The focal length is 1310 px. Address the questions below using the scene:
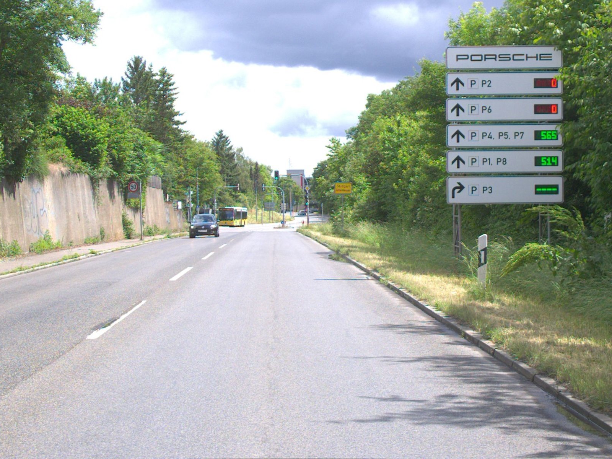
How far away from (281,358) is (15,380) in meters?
2.83

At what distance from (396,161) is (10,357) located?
184 feet

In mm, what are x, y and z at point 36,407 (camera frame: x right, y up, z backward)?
(-2066, -1356, -10017)

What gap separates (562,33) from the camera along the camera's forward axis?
1194 inches

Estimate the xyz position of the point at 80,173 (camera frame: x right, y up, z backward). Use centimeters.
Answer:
(-950, 233, -5517)

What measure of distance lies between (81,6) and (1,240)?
299 inches

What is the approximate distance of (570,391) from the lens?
1060 cm

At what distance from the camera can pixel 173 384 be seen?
11399 millimetres

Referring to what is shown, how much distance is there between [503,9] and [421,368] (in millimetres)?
30142

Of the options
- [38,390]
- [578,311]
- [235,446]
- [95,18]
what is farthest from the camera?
[95,18]

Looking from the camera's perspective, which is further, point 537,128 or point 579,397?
point 537,128

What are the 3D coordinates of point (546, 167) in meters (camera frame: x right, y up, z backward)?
(5.14, 1.31, -28.04)

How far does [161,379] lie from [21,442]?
3248 millimetres

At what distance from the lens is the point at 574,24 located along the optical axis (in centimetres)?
3060

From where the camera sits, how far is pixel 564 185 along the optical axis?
1104 inches

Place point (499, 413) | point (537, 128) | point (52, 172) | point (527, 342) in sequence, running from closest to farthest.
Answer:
point (499, 413) < point (527, 342) < point (537, 128) < point (52, 172)

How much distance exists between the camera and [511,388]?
11231mm

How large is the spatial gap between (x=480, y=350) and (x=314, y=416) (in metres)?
5.14

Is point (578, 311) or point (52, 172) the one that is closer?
point (578, 311)

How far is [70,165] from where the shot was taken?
5461cm

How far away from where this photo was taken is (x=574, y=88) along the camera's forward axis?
91.8 feet

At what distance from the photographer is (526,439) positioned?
345 inches

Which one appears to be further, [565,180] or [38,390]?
[565,180]
